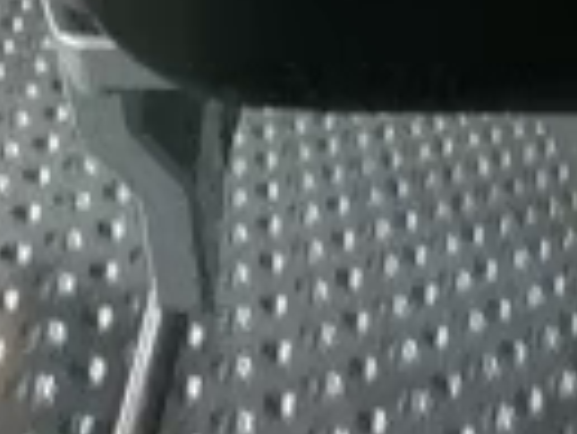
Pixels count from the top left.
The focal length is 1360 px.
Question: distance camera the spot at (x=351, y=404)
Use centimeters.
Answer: about 28.9 centimeters

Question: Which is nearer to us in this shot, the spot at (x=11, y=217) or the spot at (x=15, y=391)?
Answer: the spot at (x=15, y=391)

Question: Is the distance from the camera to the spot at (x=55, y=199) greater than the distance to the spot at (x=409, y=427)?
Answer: yes

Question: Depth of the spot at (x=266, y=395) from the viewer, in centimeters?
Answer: about 28.4 centimeters

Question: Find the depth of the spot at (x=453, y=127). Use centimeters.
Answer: about 44.7 centimeters

